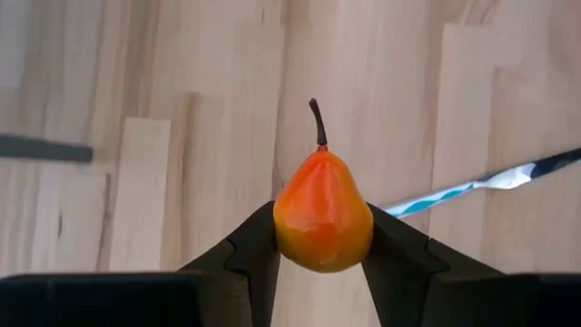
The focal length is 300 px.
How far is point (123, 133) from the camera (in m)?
0.253
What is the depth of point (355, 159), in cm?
25.3
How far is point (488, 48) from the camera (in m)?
0.255
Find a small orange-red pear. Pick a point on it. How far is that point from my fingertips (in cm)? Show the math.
Where the fingertips would meet: at (320, 217), depth: about 11.0 cm
Small orange-red pear: at (323, 213), depth: about 7.6 cm
Forward = object depth - fingertip depth = 7.6 - 11.0 = -3.4 cm
Right of the fingertips: about -0.2 cm
Down from the fingertips: about -0.7 cm
Distance = sqrt(forward^2 + right^2 + down^2) = sqrt((-3.4)^2 + (-0.2)^2 + (-0.7)^2) = 3.5 cm
